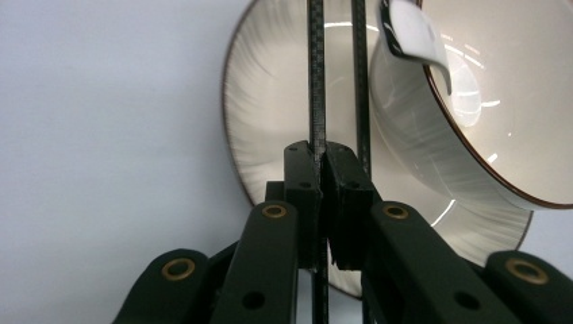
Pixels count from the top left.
Compute the norm of the vector from the surface at column 76, row 62 to the surface at column 47, row 220.
Around 7 centimeters.
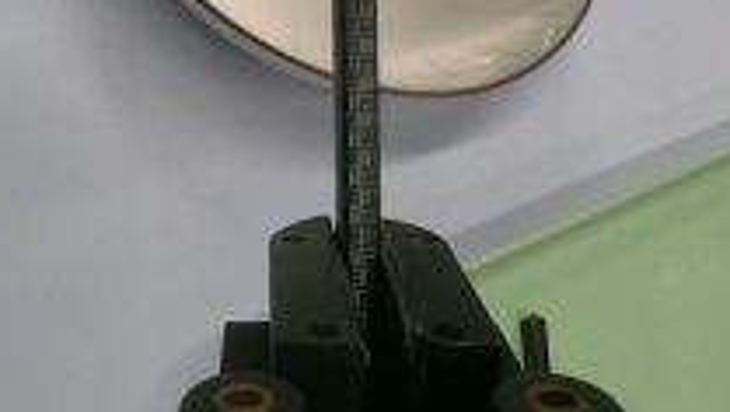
Compute the norm of the vector from the surface at column 623, row 392 to the surface at column 427, row 364.
Around 20 centimeters.
